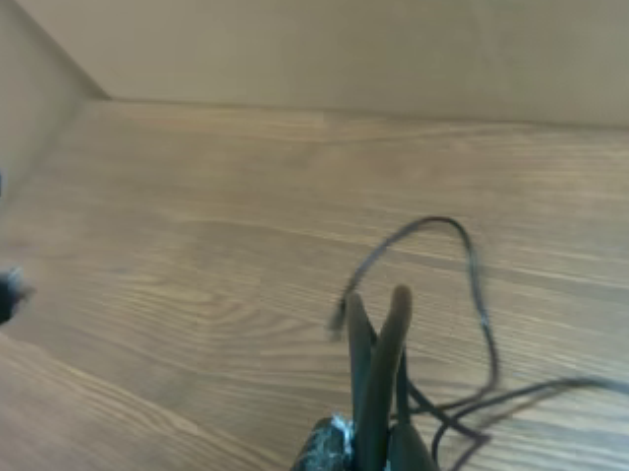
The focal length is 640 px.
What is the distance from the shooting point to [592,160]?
1.838ft

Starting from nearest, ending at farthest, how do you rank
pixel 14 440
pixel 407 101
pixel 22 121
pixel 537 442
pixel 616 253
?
pixel 537 442 < pixel 616 253 < pixel 407 101 < pixel 14 440 < pixel 22 121

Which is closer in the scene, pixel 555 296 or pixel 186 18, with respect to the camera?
pixel 555 296

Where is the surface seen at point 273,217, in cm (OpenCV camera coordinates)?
(-4.3, -2.0, 72.1)

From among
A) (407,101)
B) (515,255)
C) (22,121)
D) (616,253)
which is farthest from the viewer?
(22,121)

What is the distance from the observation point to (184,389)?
2.140ft

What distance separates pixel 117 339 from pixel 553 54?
54.3 cm

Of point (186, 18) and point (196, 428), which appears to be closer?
point (196, 428)

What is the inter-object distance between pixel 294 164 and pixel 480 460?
403 mm

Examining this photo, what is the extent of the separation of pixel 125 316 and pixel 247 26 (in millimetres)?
352

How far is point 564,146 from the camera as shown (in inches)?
22.94

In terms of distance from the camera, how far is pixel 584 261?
1.687ft

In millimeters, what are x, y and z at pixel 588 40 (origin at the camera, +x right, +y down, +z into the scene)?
(225, -160, 499)

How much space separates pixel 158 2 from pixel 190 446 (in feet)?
1.591

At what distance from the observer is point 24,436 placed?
72.5cm

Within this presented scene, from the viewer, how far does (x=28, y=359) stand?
0.792m

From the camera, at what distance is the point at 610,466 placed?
0.428 m

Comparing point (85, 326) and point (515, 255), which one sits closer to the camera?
point (515, 255)

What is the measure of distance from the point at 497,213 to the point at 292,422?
0.264 metres

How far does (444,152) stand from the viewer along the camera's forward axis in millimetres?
652

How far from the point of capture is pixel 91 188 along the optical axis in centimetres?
92.7

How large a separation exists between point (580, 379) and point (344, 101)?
417 mm

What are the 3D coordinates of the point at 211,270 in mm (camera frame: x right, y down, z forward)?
(-110, 39, 723)
